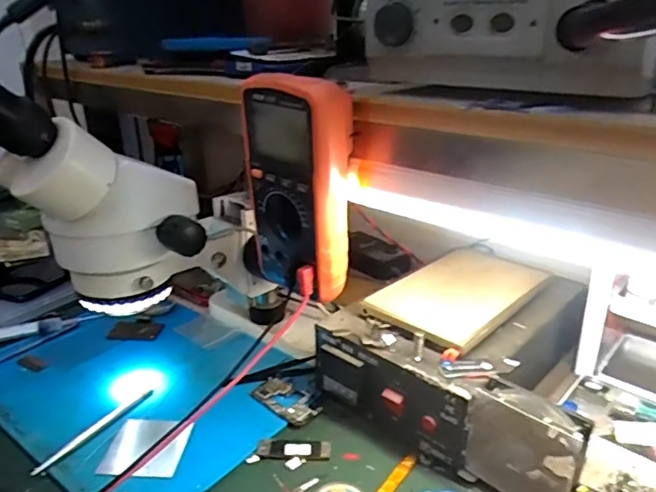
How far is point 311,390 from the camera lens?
542 mm

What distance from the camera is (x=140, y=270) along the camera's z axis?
0.466 metres

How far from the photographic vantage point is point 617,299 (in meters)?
0.520

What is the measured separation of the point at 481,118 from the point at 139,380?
0.438 m

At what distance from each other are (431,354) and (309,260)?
0.132 meters

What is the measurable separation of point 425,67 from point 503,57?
0.195ft

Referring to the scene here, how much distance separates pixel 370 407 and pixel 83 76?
22.50 inches

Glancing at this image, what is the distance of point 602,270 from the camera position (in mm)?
529

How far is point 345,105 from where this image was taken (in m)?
0.393

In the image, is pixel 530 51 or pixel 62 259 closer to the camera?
pixel 530 51

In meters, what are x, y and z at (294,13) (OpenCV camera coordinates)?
(-0.046, -0.315, 0.714)

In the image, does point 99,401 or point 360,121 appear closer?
point 360,121

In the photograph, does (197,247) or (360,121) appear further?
(197,247)

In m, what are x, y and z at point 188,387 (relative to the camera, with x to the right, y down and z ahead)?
(-0.147, 0.149, 0.556)

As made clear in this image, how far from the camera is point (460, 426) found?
16.55 inches

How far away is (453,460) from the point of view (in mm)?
441

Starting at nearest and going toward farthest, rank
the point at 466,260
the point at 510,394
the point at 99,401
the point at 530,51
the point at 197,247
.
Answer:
the point at 530,51 < the point at 510,394 < the point at 197,247 < the point at 99,401 < the point at 466,260

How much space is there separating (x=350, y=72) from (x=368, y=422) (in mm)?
344

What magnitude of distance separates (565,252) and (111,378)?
496 millimetres

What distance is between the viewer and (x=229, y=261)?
0.556 meters

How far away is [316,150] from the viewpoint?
379 mm

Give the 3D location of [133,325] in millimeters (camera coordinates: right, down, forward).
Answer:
(-248, 101, 672)

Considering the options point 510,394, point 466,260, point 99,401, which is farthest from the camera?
point 466,260
